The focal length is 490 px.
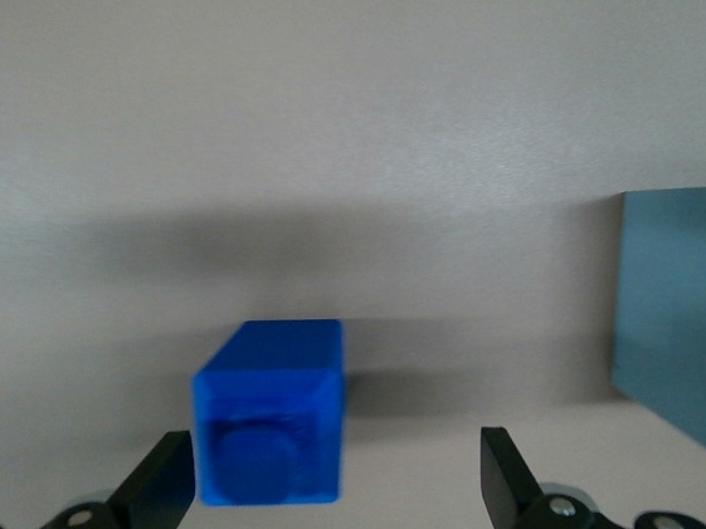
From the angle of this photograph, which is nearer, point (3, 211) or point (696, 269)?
point (696, 269)

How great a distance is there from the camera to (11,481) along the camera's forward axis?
0.752ft

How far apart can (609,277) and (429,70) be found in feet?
0.41

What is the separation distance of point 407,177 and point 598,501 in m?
0.18

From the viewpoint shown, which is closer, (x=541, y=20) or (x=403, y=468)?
(x=541, y=20)

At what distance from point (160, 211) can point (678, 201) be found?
209 millimetres

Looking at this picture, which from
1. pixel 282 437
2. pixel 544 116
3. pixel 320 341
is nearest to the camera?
pixel 282 437

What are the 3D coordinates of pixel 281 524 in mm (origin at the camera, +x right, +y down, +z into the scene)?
(-34, 124, 232)

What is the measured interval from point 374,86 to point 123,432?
19.4 cm

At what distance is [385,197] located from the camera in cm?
21.5

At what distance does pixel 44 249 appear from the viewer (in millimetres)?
217

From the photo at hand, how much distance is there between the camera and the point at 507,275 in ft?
0.72

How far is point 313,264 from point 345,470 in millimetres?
99

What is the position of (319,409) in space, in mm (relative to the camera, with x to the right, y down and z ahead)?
(-10, 44, 147)

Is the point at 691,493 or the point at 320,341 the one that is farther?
the point at 691,493

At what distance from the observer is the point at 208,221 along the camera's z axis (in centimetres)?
21.6

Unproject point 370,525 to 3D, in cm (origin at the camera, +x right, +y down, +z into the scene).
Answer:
(0.9, 12.5, 23.2)

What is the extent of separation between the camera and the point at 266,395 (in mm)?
146

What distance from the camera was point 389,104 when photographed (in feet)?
0.69

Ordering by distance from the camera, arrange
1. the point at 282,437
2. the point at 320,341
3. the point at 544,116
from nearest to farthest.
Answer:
the point at 282,437
the point at 320,341
the point at 544,116

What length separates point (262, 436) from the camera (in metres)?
0.14

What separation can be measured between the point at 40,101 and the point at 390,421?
20.9 centimetres

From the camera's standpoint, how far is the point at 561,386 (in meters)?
0.22
